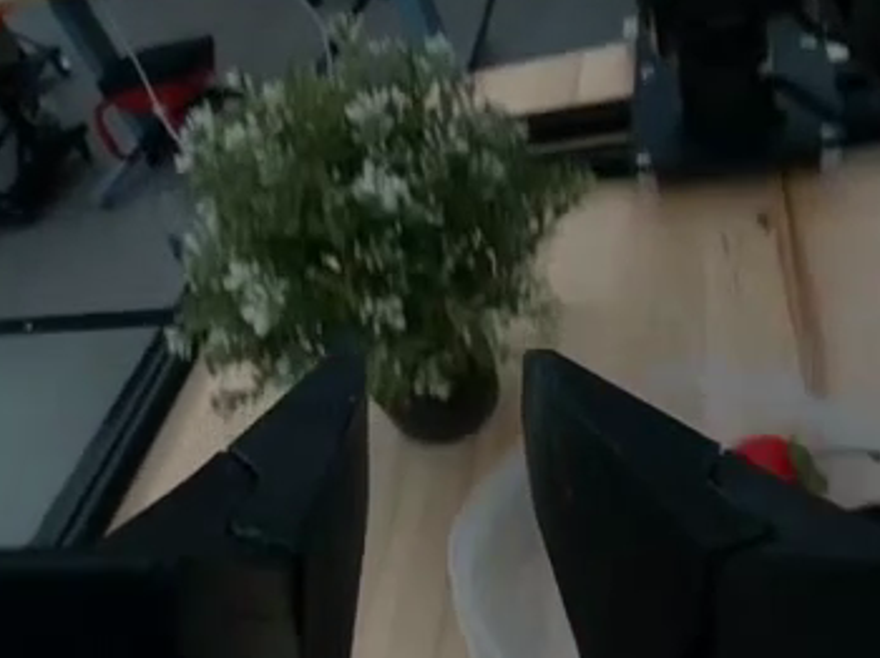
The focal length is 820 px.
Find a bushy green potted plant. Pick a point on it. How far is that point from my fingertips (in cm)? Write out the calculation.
Where the fingertips would meet: at (445, 393), depth: about 11.0 cm
Bushy green potted plant: at (378, 197), depth: about 31.9 cm
Forward = object depth - fingertip depth = 31.9 - 11.0 = 20.9 cm
Right of the fingertips: about -0.7 cm
Down from the fingertips: about -4.0 cm
Distance = sqrt(forward^2 + right^2 + down^2) = sqrt(20.9^2 + (-0.7)^2 + (-4.0)^2) = 21.3 cm
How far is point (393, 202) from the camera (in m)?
0.320
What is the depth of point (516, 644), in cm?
35.0
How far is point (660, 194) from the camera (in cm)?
53.3
